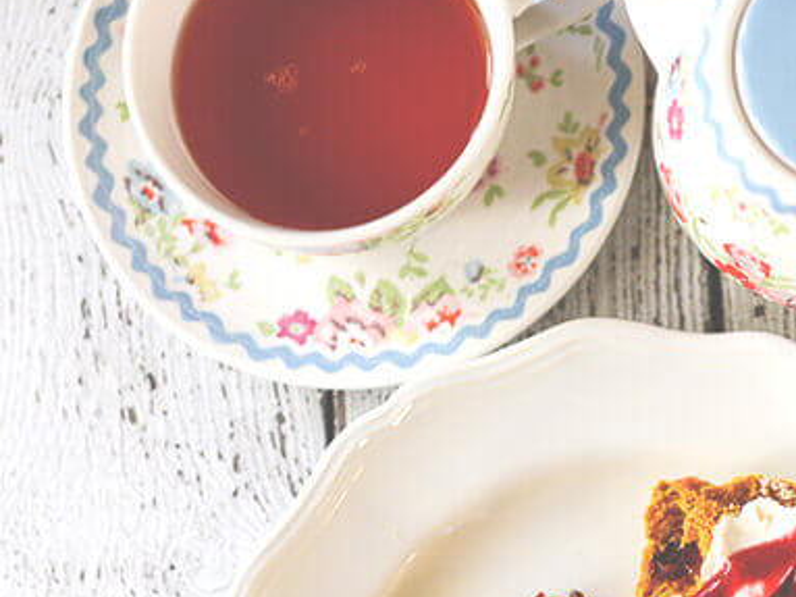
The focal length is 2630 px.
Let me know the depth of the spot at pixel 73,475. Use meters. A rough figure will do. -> Maybe 0.70 m.
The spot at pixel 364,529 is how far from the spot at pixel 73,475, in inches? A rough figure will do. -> ~3 in
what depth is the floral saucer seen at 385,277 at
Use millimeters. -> About 669 mm.
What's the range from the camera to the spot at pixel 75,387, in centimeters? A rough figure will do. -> Its depth is about 70 cm.
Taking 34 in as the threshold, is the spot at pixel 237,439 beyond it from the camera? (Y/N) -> N
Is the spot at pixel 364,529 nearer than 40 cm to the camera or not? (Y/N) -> N
